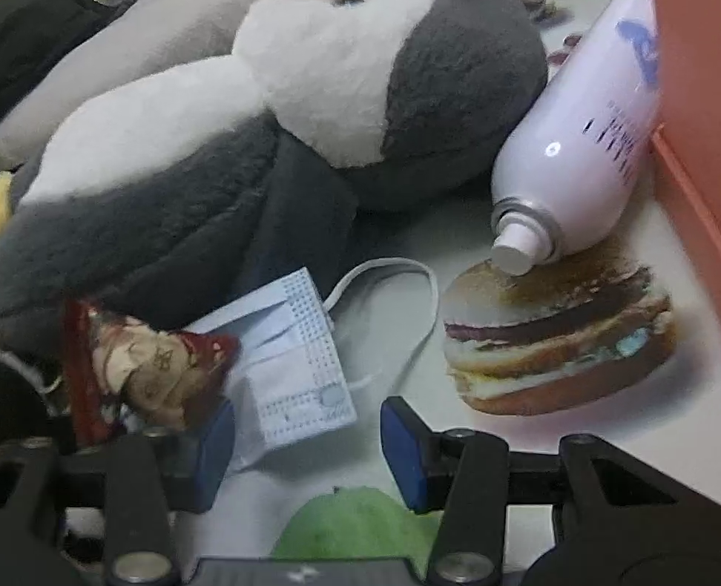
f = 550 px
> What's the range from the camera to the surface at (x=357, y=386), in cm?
~21.9 cm
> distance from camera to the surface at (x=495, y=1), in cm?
~22.2 cm
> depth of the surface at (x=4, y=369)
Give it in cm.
~14.5 cm
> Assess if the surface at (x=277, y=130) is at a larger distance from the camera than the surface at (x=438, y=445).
Yes
